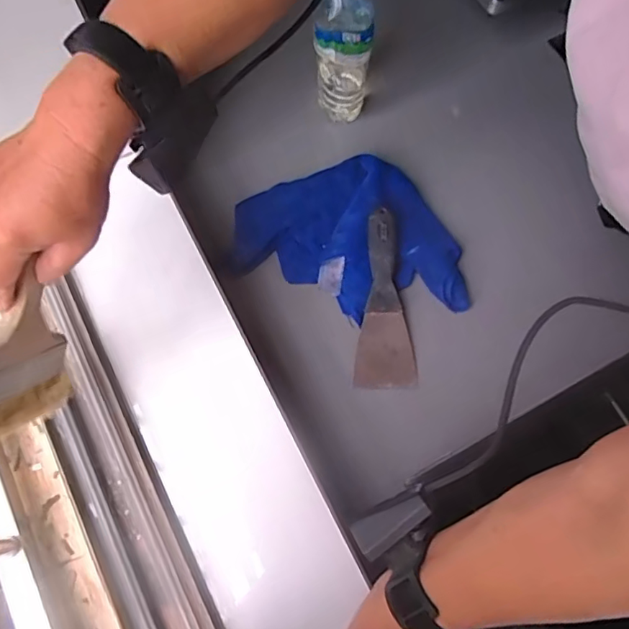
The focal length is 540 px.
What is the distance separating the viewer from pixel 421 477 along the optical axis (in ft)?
1.935

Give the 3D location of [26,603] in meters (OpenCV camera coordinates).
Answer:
(-0.248, 0.249, 0.465)

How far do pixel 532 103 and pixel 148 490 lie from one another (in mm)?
708

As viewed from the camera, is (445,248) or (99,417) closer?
(99,417)

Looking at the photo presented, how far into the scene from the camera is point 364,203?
0.658 metres

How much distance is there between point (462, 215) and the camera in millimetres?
820

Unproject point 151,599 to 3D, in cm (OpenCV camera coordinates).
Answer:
(-14.6, 25.5, 48.2)

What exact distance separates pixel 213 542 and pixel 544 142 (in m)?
0.695

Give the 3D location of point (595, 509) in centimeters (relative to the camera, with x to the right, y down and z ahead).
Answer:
(14.6, 10.1, 28.0)

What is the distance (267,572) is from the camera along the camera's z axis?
0.562m

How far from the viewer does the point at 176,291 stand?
22.05 inches

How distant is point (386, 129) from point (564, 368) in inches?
15.57

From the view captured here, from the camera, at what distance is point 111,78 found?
1.016ft

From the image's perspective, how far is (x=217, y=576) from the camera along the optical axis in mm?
545

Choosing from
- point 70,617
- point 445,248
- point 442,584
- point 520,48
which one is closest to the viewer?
point 442,584

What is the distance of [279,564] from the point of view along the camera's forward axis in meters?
0.570

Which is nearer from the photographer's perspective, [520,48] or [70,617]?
[70,617]

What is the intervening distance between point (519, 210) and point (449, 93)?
8.02 inches

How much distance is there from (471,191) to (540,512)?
588mm

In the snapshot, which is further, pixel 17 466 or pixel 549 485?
pixel 17 466

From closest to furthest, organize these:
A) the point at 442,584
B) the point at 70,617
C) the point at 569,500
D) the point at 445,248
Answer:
the point at 569,500 < the point at 442,584 < the point at 70,617 < the point at 445,248

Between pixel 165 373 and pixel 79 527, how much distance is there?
0.164m

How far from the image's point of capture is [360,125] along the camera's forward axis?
0.744 metres
